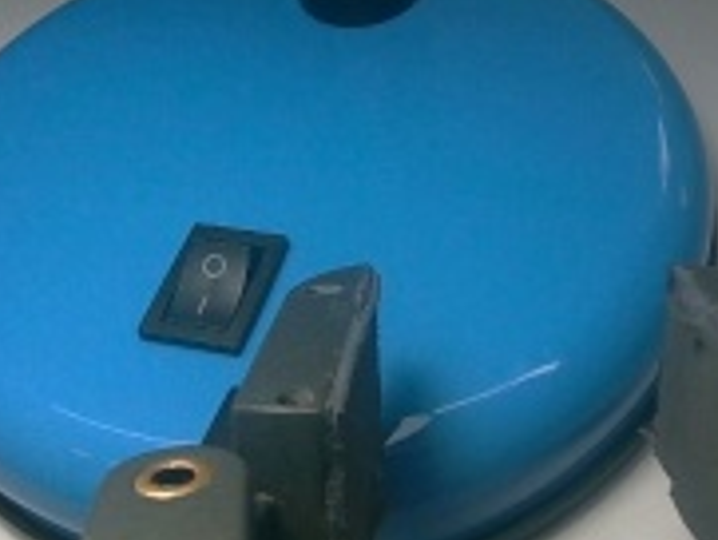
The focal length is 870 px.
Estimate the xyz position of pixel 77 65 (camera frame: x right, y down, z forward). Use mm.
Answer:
(-49, -36, 164)

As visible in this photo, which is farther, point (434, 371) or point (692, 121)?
point (692, 121)

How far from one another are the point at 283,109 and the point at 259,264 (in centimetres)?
3.4

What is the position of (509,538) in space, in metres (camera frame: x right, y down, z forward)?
(0.022, 0.039, 0.120)

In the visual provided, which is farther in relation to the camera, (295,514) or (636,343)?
(636,343)

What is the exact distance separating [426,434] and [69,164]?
76 millimetres

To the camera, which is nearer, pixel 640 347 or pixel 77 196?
pixel 640 347

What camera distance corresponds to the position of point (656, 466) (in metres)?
0.126

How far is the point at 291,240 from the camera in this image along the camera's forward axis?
0.131 metres

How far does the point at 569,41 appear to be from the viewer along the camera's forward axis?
0.153 m

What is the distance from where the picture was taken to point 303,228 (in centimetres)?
13.3

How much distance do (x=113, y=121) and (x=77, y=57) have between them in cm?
2.0

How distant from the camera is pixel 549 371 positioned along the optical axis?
0.115 meters

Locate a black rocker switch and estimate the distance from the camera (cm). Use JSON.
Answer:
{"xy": [216, 283], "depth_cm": 12.5}

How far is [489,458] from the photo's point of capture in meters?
0.111

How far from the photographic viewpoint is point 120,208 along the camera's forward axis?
0.459ft

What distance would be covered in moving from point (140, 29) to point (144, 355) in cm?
7.3

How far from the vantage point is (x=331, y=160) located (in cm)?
14.1
